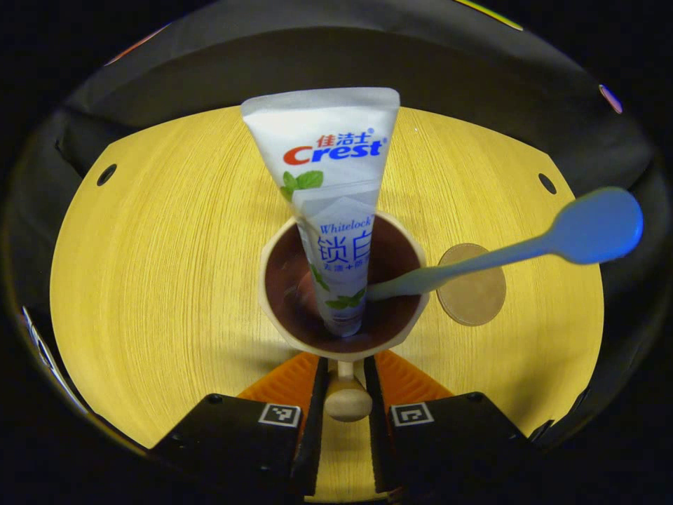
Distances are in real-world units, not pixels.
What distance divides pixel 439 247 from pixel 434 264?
22 mm

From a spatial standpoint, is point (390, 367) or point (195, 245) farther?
point (195, 245)

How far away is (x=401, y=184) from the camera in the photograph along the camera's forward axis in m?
0.25

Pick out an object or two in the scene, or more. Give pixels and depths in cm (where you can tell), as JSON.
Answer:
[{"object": "cup", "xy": [289, 285]}, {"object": "coaster", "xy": [474, 298], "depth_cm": 20.1}]

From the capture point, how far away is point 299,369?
105mm

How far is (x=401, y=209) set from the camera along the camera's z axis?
23.8 centimetres

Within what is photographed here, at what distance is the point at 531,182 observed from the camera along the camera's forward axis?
0.918ft

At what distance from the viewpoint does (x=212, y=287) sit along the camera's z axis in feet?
0.65

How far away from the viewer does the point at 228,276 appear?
203 millimetres

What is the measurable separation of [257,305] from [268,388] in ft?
0.40

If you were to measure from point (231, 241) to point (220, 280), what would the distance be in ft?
0.16

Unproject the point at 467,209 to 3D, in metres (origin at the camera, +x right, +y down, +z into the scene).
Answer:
(0.164, -0.063, 0.244)

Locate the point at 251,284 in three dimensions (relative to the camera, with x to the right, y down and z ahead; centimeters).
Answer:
(-8.2, 3.4, 20.3)

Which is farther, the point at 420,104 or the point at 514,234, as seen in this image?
the point at 420,104

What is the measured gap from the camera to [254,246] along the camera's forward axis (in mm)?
216

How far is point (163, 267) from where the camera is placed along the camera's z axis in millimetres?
199

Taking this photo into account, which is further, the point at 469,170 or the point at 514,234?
the point at 469,170

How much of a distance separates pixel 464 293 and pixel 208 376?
282 mm
